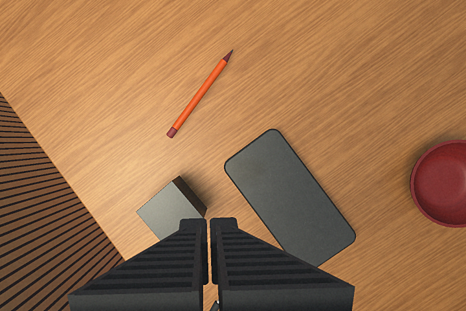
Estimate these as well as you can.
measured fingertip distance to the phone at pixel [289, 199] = 10 in
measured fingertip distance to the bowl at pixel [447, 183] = 13 in
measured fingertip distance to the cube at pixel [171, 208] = 8 in
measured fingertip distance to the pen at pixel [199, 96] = 10 in
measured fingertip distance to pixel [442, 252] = 14 in
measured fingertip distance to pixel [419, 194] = 12 in
